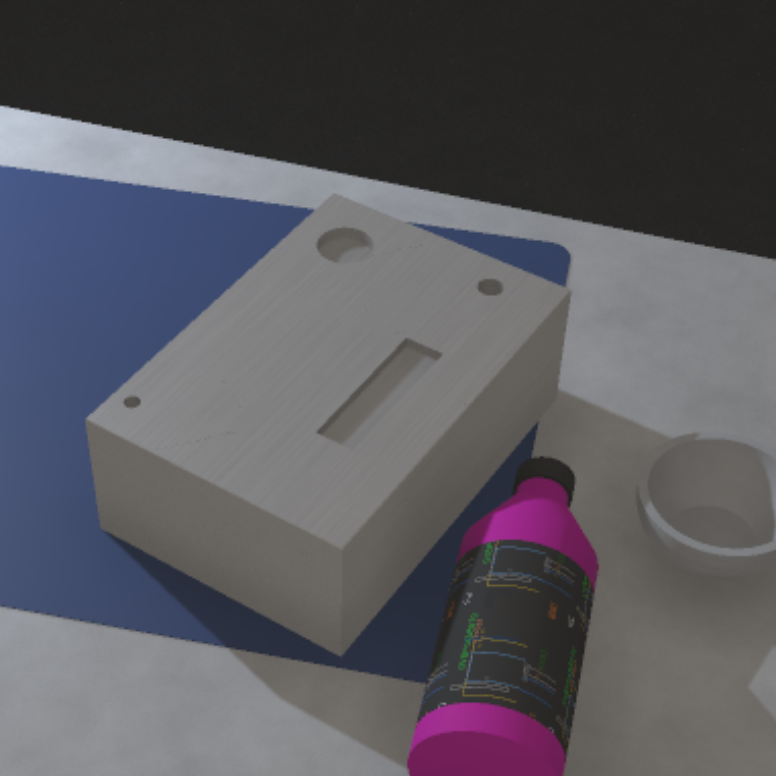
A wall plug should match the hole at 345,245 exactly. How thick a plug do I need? 3.1 cm
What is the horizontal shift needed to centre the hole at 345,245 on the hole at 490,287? 8.4 cm
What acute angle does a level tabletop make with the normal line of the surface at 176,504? 0 degrees
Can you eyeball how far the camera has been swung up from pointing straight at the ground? 47 degrees
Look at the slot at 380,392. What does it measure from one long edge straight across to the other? 2.2 cm
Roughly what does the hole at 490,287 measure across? 1.4 cm
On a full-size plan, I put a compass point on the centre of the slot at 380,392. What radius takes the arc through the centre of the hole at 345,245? 11.6 cm
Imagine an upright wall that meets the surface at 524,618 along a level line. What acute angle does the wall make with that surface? 82 degrees
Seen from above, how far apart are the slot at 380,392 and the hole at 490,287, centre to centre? 10.0 cm
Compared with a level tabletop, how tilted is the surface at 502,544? 22 degrees
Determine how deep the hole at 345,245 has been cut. 0.8 cm
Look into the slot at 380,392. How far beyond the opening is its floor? 0.6 cm
